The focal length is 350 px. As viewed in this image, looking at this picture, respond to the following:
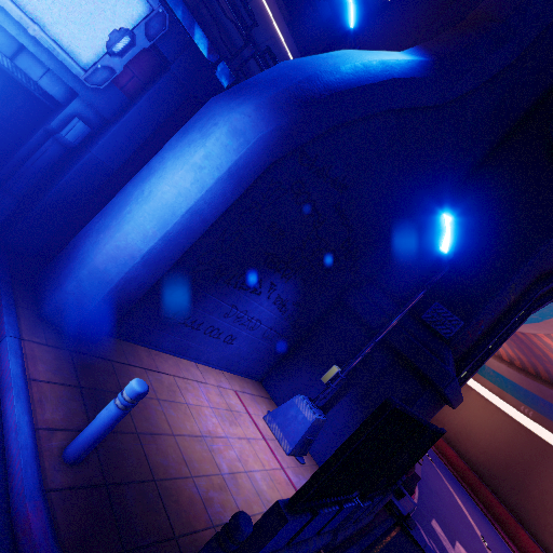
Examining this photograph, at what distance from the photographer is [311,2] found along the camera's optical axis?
41.4ft

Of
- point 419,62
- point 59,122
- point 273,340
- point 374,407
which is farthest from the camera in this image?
point 273,340

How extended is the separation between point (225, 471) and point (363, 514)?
123 inches

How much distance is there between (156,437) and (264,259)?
3788 millimetres

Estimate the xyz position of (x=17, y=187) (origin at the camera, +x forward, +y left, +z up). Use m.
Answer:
(6.05, 4.33, 1.51)

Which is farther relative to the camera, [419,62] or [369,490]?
[419,62]

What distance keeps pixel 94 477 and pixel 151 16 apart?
235 inches

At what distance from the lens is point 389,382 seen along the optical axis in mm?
8668

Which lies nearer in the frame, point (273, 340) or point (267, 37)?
point (273, 340)

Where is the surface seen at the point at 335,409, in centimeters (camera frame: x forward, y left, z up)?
(905, -157, -347)

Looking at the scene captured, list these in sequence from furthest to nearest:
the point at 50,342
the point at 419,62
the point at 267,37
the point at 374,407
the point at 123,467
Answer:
the point at 267,37
the point at 374,407
the point at 419,62
the point at 50,342
the point at 123,467

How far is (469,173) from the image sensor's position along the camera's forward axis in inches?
403

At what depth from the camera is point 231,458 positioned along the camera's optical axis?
614cm

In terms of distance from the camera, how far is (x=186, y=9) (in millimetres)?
6207

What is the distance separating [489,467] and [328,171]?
35.9m

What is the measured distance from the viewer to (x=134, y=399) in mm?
3757

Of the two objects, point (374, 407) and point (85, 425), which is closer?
point (85, 425)

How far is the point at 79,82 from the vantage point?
5.45 m

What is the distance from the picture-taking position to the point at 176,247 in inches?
220

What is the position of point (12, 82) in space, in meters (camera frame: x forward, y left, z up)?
(5.56, 4.09, 3.03)

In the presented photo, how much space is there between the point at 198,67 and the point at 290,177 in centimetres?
242

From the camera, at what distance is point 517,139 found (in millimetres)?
9994

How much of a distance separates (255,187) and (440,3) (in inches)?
453
